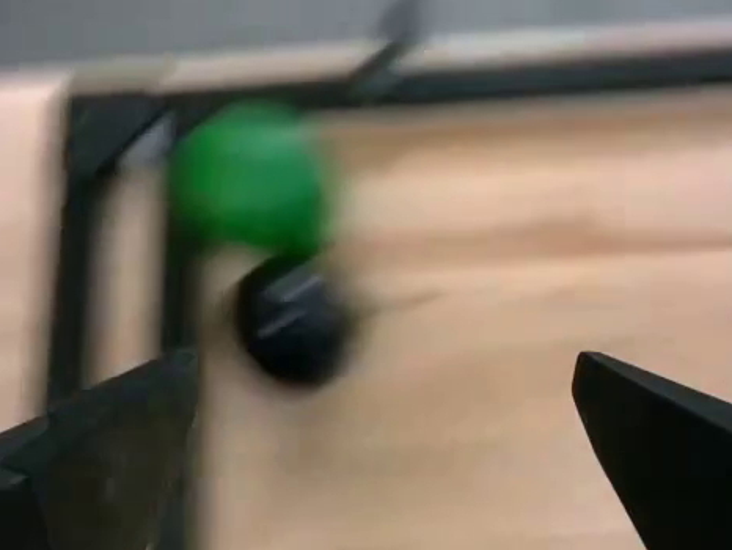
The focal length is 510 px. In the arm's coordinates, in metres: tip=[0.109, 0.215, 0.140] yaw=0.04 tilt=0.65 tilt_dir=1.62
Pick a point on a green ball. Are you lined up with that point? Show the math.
Green ball: at (248, 173)
Going straight down, the gripper lands at: (376, 416)
Offset right in the picture ≈ -0.066 m
Offset up in the picture ≈ 0.122 m
Picture right, in the arm's axes = (cos(yaw), sin(yaw)) = (cos(0.04), sin(0.04)) = (0.999, 0.040)
Picture up, in the arm's axes = (-sin(yaw), cos(yaw)) = (-0.040, 0.999)
Move = offset right × picture right + offset up × picture up = -0.066 × (0.999, 0.040) + 0.122 × (-0.040, 0.999) = (-0.071, 0.119) m
Goal = tip + move = (0.109, 0.215) + (-0.071, 0.119) = (0.038, 0.334) m
Distance to move = √((-0.071)² + 0.119²) = 0.139 m
Lined up (within 0.02 m)? 0.139 ≥ 0.02, so no
